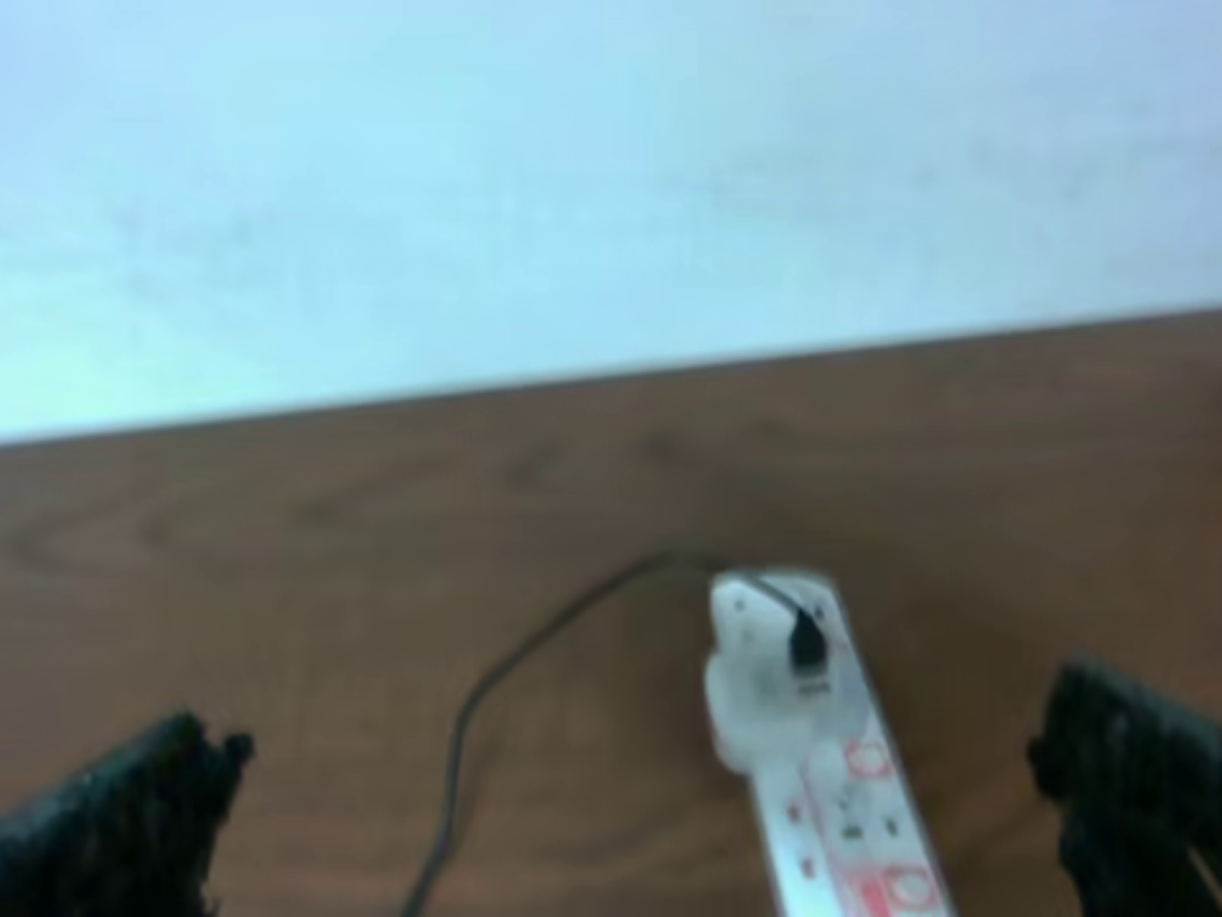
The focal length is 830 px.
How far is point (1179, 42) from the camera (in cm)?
47.0
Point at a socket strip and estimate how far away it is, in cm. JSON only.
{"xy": [843, 831], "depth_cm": 35.2}
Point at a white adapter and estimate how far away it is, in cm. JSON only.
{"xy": [798, 727], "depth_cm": 35.3}
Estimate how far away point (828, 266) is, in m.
0.563
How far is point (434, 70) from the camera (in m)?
0.454
